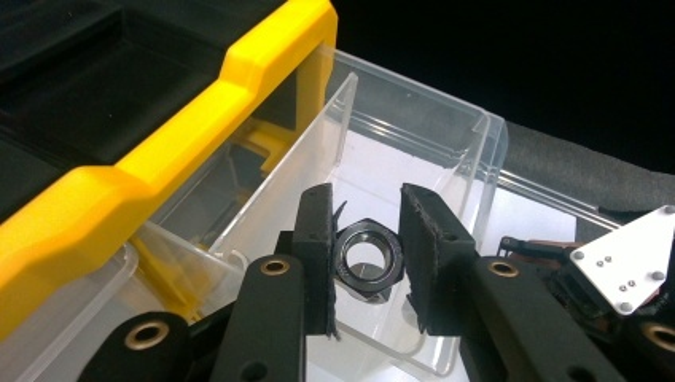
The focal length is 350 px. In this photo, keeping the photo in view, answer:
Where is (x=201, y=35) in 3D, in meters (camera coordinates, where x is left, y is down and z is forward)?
(0.052, -0.060, 0.132)

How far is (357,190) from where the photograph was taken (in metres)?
0.484

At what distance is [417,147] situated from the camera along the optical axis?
0.618ft

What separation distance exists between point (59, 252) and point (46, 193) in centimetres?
1.6

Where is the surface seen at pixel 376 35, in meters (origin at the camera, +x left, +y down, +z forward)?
(-0.151, -0.602, 1.334)

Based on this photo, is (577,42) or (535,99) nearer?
(577,42)

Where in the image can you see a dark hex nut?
[366,258]

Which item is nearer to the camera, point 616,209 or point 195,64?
point 195,64

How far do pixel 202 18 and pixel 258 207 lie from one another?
81 mm

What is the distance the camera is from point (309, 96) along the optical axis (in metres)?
0.200

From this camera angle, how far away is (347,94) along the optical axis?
0.562 feet

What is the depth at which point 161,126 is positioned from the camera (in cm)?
11.3

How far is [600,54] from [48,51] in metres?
1.393

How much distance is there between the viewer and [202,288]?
0.442ft

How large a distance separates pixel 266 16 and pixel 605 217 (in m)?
1.557

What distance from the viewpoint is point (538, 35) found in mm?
1106

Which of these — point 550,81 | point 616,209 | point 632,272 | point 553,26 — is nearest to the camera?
point 632,272

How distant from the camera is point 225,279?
0.112 m
